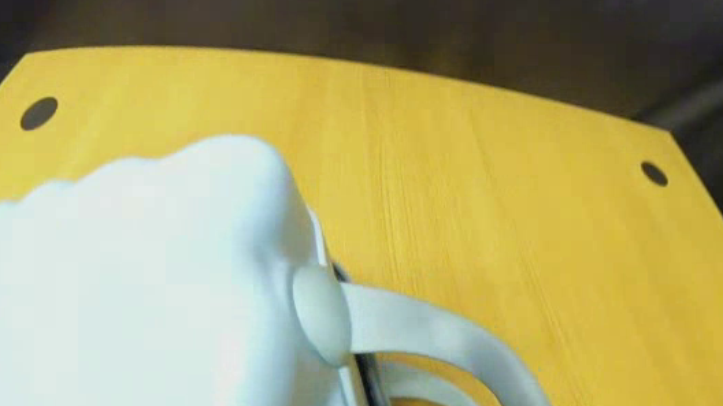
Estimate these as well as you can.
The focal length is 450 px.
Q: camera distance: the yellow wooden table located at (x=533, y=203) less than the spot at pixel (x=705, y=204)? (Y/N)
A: Y
